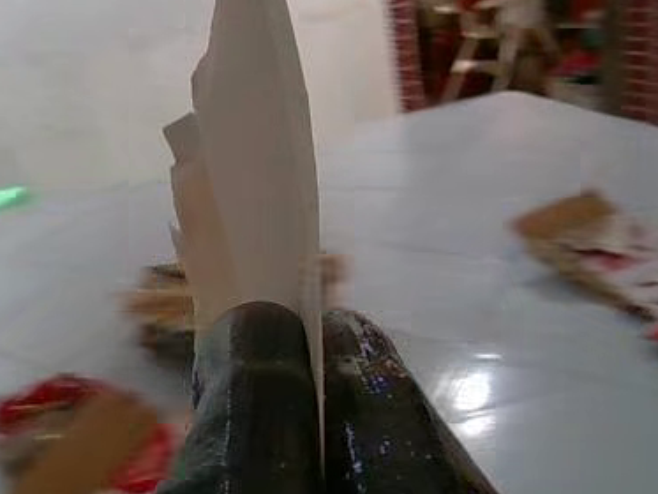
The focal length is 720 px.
- Checking: how far is the surface at x=406, y=389 from the surface at x=468, y=408? (Unit: centimeters)
- 25.2 cm.
- How much larger is the depth of the surface at x=489, y=117 than that of the surface at x=468, y=408? (Unit: centimeters)
- 50.7 cm.
- please estimate depth for the surface at x=489, y=343
(Unit: centimeters)
- 36.5 cm.
- How far into the scene is the surface at x=406, y=389, counting from the camera? (Unit: centimeters)
- 7.4 cm.
- closer to camera: the surface at x=152, y=417 or the surface at x=299, y=420?
- The surface at x=299, y=420.
- need distance the surface at x=489, y=117 to the surface at x=489, y=343
(Unit: centimeters)
- 50.3 cm.
